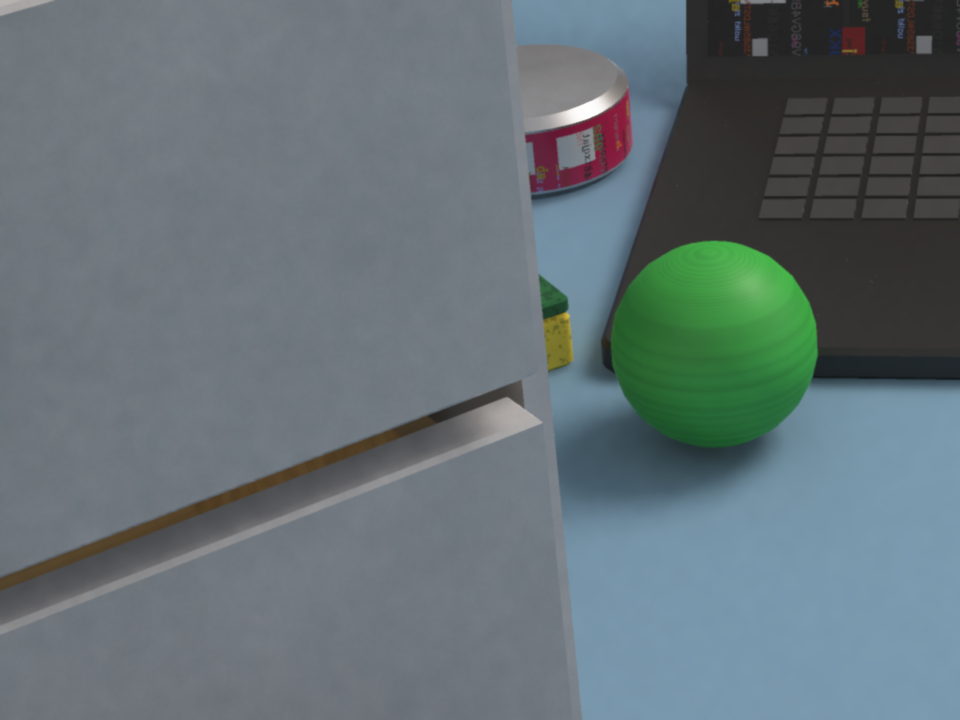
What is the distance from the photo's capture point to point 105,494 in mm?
434

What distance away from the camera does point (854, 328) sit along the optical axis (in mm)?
896

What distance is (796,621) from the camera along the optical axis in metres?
0.768

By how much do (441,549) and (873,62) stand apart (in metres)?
0.651

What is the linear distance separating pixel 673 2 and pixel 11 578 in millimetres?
663

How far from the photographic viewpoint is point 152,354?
0.428 meters

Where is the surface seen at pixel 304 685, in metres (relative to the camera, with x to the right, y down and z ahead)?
(-0.031, 0.058, 0.471)

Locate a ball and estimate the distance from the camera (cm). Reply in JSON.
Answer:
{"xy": [714, 344], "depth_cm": 81.8}

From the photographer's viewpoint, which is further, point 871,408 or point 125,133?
point 871,408

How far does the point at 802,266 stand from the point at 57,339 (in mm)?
554

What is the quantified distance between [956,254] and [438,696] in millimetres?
493

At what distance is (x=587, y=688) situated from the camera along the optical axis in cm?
74.9

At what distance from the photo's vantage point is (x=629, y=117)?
1.057m

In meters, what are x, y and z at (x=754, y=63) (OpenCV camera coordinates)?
(0.114, -0.124, 1.095)

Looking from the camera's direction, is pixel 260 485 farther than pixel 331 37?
Yes

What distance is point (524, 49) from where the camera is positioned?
1.087m

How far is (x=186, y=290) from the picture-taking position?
1.401 feet

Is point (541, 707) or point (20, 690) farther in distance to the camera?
point (541, 707)
